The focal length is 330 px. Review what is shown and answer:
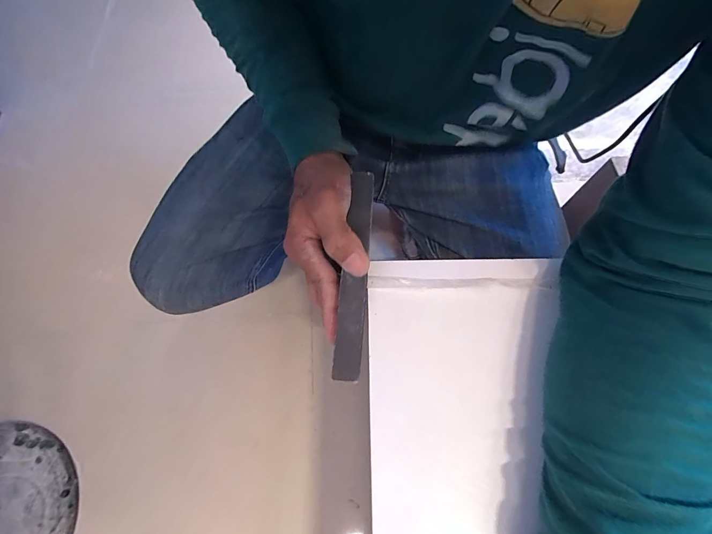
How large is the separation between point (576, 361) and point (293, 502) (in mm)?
469

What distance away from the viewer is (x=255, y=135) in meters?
0.385

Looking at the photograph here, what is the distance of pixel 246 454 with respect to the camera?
1.690 ft

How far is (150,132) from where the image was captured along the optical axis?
1.283 meters

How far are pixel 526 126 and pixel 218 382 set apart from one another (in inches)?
22.09

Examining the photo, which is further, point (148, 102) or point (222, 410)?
point (148, 102)

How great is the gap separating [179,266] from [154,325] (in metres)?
0.291

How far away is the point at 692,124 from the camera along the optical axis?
0.157 meters

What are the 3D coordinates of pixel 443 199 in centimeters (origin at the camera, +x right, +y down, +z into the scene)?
(10.3, -7.9, 38.5)

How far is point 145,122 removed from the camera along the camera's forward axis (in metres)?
1.264

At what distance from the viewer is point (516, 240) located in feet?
1.195

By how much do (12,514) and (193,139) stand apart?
1355mm

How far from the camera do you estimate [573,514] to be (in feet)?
0.547

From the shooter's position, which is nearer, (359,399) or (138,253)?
(138,253)

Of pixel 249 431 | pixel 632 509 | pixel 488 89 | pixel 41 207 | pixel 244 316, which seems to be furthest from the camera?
pixel 41 207

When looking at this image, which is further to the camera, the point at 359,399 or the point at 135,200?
the point at 135,200

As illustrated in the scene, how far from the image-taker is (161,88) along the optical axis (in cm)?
128.3

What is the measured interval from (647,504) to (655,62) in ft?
0.803

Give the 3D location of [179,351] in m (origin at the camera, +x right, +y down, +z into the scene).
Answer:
(-0.308, 0.147, 0.574)

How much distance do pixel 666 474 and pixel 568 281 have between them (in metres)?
0.119

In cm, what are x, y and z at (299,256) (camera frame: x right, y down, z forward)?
(-4.9, -0.9, 28.7)

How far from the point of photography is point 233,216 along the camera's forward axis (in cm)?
38.4

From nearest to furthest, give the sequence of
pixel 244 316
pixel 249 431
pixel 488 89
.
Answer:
1. pixel 488 89
2. pixel 249 431
3. pixel 244 316
